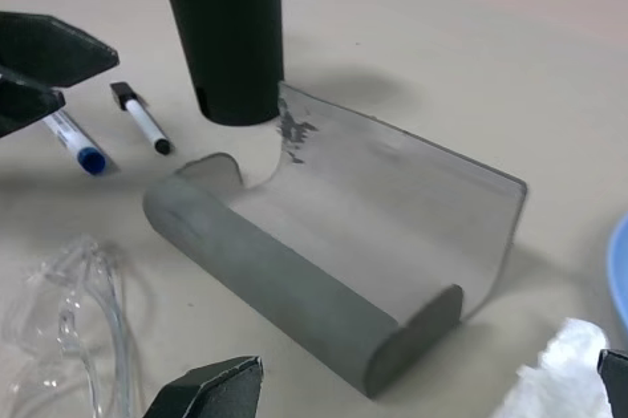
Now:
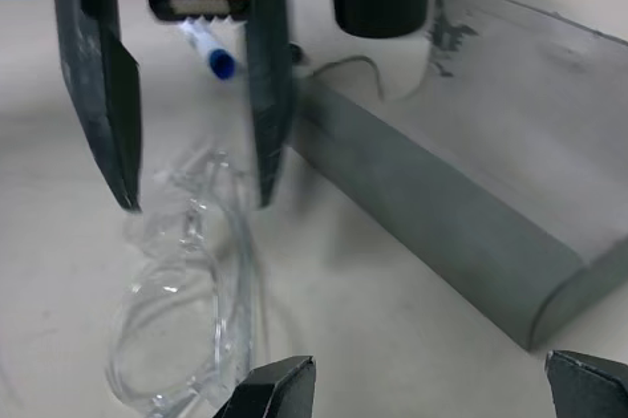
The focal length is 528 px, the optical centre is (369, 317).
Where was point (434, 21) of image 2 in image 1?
[282, 119]
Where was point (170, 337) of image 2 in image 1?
out of view
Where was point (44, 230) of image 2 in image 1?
out of view
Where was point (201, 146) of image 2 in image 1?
[75, 243]
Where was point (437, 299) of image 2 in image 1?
[295, 363]
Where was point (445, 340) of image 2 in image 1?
[303, 398]
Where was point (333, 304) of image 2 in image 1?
hidden
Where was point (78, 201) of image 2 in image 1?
out of view
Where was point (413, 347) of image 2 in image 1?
[276, 407]
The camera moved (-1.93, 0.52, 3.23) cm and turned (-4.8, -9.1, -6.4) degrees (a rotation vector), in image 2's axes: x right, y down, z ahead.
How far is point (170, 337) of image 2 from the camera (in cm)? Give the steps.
Match in image 1: out of view, so can't triangulate
Estimated depth ≈ 16.7 cm
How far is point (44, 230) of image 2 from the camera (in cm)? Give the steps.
Match in image 1: out of view, so can't triangulate
Estimated depth ≈ 19.9 cm
